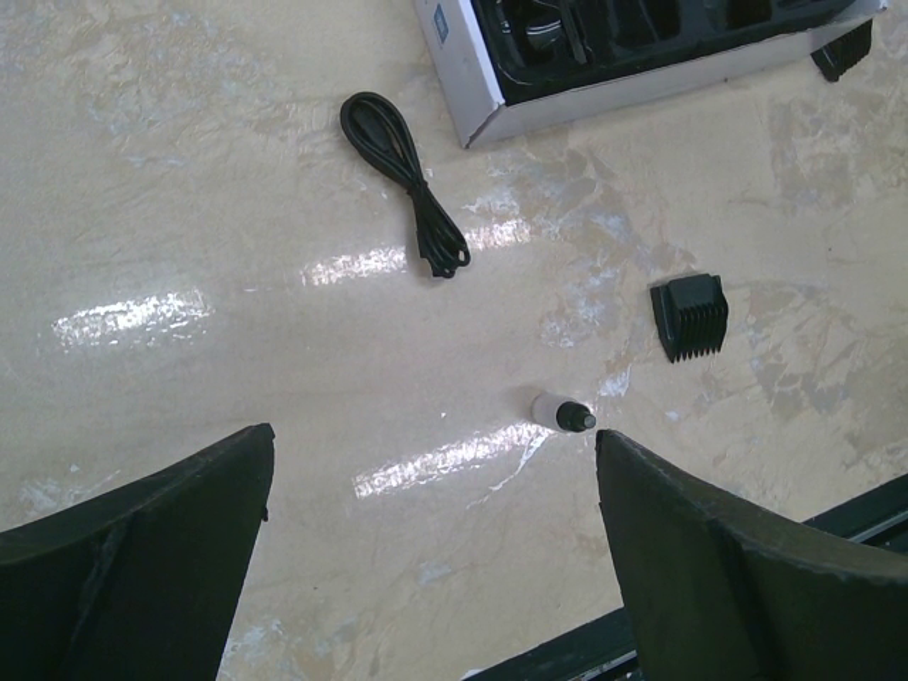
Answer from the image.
Operator: If horizontal pixel positions are counted from the image's right edge, is the square black comb guard's value larger or smaller than the gripper's?
Robot: smaller
Operator: Scanning this image left to right, as in English, would you reach the square black comb guard after or before the centre?
Robot: after
